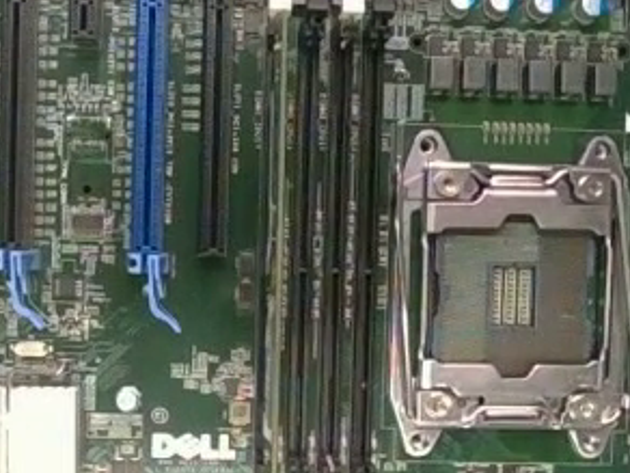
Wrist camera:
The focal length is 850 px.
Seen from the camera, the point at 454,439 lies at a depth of 27.7 cm.
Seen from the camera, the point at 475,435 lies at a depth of 27.8 cm.
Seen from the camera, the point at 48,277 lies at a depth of 26.4 cm.
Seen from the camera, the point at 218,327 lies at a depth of 27.0 cm.
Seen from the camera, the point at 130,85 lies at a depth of 26.8 cm.
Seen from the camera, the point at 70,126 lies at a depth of 26.6 cm.
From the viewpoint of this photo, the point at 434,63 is 27.4 cm away.
